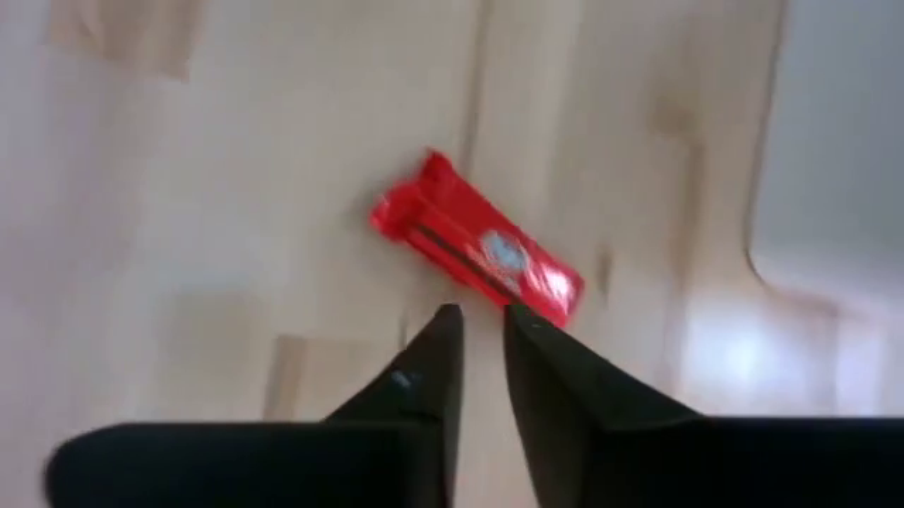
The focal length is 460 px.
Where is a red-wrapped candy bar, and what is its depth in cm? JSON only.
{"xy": [431, 213], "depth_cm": 16.5}
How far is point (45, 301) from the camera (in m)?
0.14
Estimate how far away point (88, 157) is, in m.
0.15
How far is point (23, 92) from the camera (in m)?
0.14
